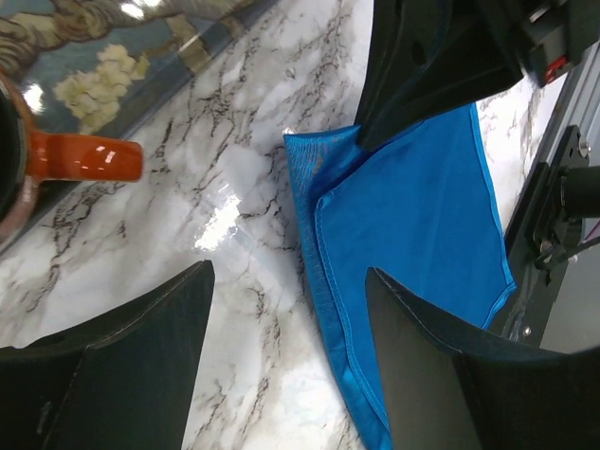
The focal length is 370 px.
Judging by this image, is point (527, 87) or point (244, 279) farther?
point (527, 87)

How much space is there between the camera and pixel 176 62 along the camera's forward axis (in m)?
0.182

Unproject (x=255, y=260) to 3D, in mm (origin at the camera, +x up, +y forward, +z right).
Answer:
(-20, 211, -25)

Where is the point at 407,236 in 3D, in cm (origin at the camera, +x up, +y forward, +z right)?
(-0.9, 28.4, 8.2)

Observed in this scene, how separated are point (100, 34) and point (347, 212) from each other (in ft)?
0.535

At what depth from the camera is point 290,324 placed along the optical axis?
0.738 feet

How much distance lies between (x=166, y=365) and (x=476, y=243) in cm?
31.6

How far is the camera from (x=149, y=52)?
0.570ft

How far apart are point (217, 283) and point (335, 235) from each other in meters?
0.082

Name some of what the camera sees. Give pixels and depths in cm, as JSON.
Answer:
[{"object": "orange handle", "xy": [87, 157], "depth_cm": 11.0}]

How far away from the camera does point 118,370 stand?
2.97 inches

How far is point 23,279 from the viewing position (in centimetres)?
14.9

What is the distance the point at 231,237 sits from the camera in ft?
0.665

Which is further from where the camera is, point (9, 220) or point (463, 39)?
point (463, 39)

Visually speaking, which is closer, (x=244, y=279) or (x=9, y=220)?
(x=9, y=220)

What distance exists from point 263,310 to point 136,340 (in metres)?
0.133

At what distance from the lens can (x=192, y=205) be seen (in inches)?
7.49

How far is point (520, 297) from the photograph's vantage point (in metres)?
0.406
